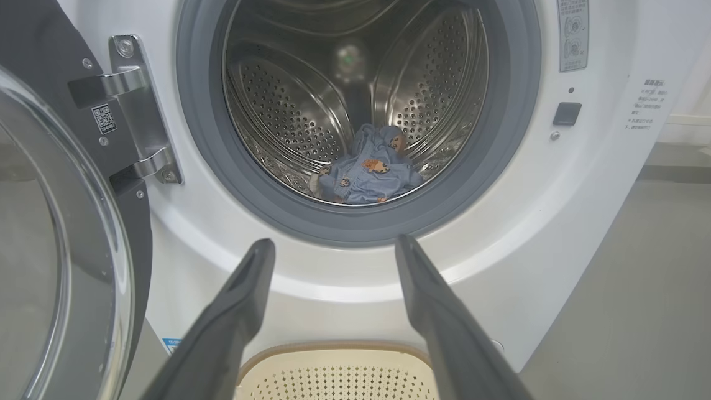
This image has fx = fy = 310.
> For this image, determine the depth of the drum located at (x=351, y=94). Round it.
0.59 m.
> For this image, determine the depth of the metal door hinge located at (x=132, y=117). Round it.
0.25 m.
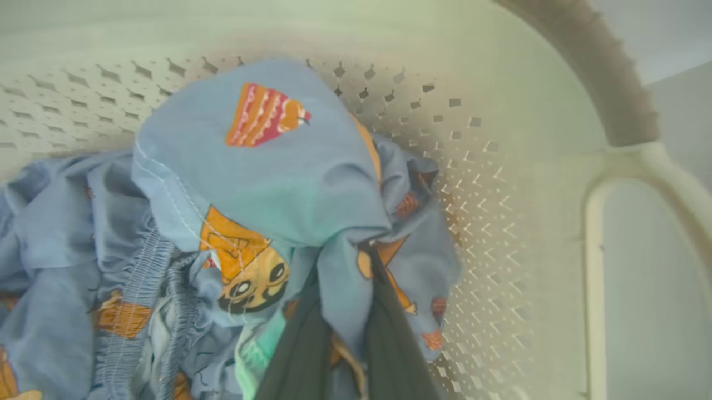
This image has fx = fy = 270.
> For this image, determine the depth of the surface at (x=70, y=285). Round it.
0.13 m.
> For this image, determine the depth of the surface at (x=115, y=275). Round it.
0.14 m.
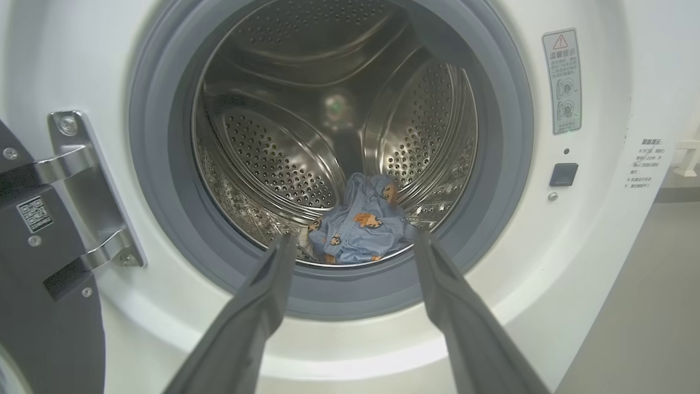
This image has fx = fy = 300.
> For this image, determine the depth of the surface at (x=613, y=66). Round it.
0.21 m.
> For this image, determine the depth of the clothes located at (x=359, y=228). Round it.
0.44 m.
